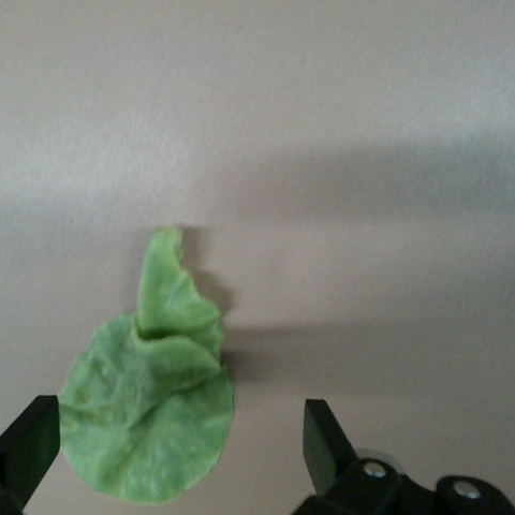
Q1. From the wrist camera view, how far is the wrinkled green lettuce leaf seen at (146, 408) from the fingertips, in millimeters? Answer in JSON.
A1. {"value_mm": 53}

